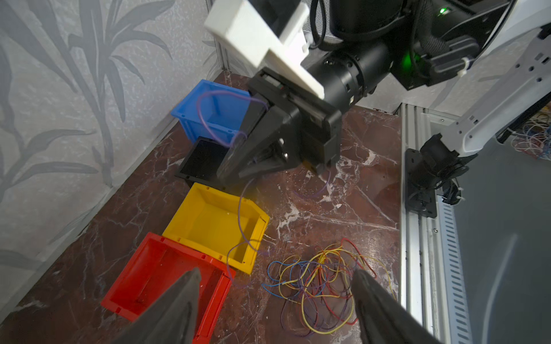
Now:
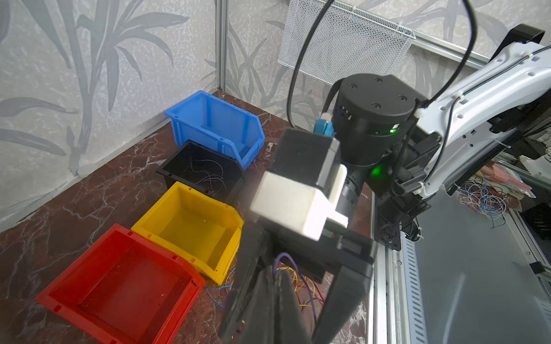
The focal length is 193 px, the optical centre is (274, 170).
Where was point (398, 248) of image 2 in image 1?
[433, 215]
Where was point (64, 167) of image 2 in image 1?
[100, 182]
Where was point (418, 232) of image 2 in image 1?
[458, 193]
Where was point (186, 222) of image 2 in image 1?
[211, 218]
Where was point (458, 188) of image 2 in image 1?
[513, 133]
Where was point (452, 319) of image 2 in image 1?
[499, 285]
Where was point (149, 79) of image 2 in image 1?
[152, 80]
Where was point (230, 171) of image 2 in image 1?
hidden
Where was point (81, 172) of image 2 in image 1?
[115, 183]
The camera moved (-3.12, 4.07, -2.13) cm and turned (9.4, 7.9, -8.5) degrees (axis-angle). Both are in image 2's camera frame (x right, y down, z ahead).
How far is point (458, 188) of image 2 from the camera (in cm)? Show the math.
Same point in image 1: (513, 133)
Lens distortion: small
Without the rotation = (513, 133) rotated by (-9.4, -7.9, 8.5) degrees = (455, 197)
Disparity in y = 197 - 188 = 9 px, too small to triangulate
Depth ~ 73.4 cm
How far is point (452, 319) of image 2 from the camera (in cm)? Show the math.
Same point in image 1: (499, 285)
Lens distortion: small, but non-square pixels can throw off triangulation
Depth ~ 44.0 cm
